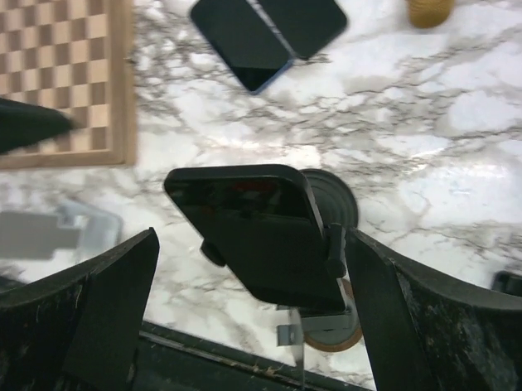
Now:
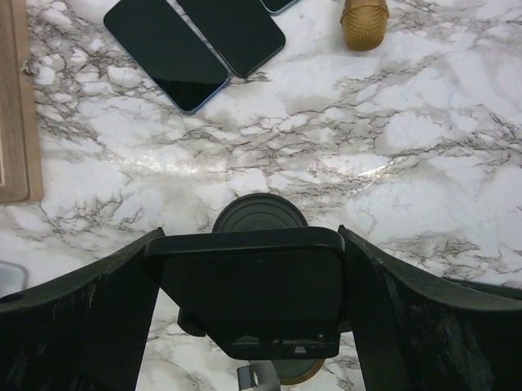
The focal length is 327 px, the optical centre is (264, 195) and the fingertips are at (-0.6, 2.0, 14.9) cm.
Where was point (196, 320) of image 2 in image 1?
[216, 250]
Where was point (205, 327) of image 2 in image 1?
[226, 260]
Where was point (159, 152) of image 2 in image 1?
[226, 128]
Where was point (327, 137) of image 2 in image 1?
[384, 117]
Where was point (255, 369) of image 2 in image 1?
[293, 329]
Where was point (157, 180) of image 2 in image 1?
[223, 152]
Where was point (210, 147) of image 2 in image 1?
[271, 125]
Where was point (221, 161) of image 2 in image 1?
[279, 138]
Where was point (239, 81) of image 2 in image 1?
[300, 63]
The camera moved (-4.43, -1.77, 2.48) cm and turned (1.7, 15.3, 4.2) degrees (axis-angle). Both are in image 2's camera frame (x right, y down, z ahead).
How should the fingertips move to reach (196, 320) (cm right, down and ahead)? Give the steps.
In image 1: (216, 250)
Lens distortion: small
Without the rotation = (216, 250) rotated by (-1.7, -15.3, -4.2) degrees = (125, 272)
Parallax in x = 125 - 196 = -71 px
Pixels from centre = 125 - 264 = -139 px
Depth = (focal length * move right - pixels from centre * move ahead) / parallax = (327 * (-4.43) - (-139) * 2.48) / (-71) = (-1448.61 - (-344.72)) / (-71) = -1103.89 / (-71) = 15.5 cm
Right of the camera = (x - centre x) * depth / focal length = (196 - 264) * 15.5 / 327 = -3.2 cm
Down from the camera = (y - centre y) * depth / focal length = (320 - 195) * 15.5 / 327 = 5.9 cm
Offset = (right, down, depth) - fingertips = (-3.2, 5.9, 15.5) - (-0.6, 2.0, 14.9) = (-2.6, 3.9, 0.6) cm
Would closing now pinch that exact spot? no
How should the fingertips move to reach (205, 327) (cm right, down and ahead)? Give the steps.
In image 1: (226, 260)
Lens distortion: small
Without the rotation = (226, 260) rotated by (-1.7, -15.3, -4.2) degrees = (138, 281)
Parallax in x = 138 - 205 = -67 px
Pixels from centre = 138 - 264 = -126 px
Depth = (focal length * move right - pixels from centre * move ahead) / parallax = (327 * (-4.43) - (-126) * 2.48) / (-67) = (-1448.61 - (-312.48)) / (-67) = -1136.13 / (-67) = 17.0 cm
Right of the camera = (x - centre x) * depth / focal length = (205 - 264) * 17.0 / 327 = -3.1 cm
Down from the camera = (y - centre y) * depth / focal length = (327 - 195) * 17.0 / 327 = 6.9 cm
Offset = (right, down, depth) - fingertips = (-3.1, 6.9, 17.0) - (-0.6, 2.0, 14.9) = (-2.5, 4.9, 2.1) cm
Would closing now pinch that exact spot? no
